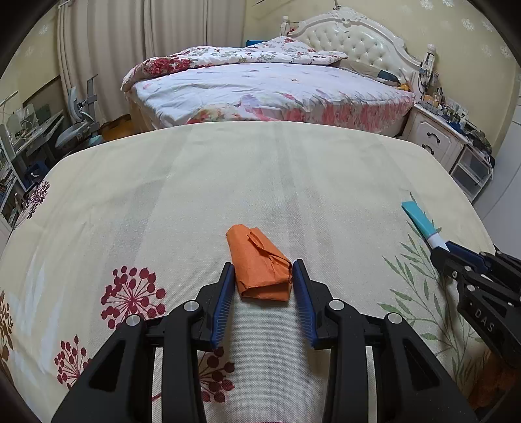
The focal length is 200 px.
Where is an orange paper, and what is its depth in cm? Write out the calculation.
Pixel: (263, 270)
Edge pixels: (235, 268), (285, 257)
Apparent size = sqrt((285 - 235)^2 + (268 - 257)^2) = 51 px
Physical size ≈ 3.1 cm
Depth = focal length * physical size / apparent size = 200 * 3.1 / 51 = 12.2 cm
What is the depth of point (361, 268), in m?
0.13
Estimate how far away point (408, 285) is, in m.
0.12
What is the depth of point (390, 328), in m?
0.06
